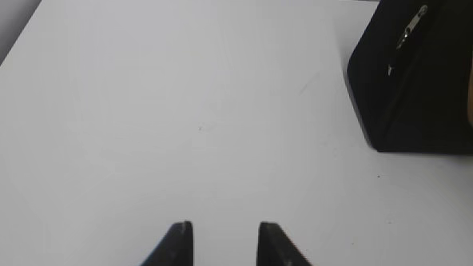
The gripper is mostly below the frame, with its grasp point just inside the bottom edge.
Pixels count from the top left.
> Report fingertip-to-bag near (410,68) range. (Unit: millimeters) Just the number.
325
